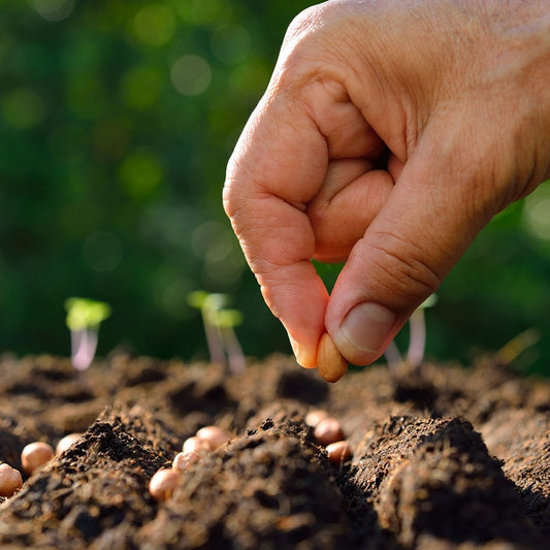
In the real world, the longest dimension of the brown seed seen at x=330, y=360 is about 0.5 in.
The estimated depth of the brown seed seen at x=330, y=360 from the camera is 10.1 in.
